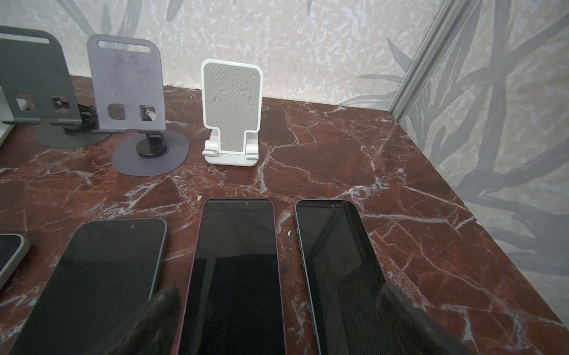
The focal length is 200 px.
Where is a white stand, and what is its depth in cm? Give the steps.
Location: (230, 113)
Edge pixels: (203, 111), (260, 113)
Size in the image = sqrt((260 - 203)^2 + (113 - 111)^2) = 57 px
Physical size ≈ 6.6 cm
Distance = focal length * physical size / size in the image = 200 * 6.6 / 57 = 23.2 cm
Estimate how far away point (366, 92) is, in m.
0.444
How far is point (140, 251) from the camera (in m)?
0.164
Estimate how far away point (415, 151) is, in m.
0.340
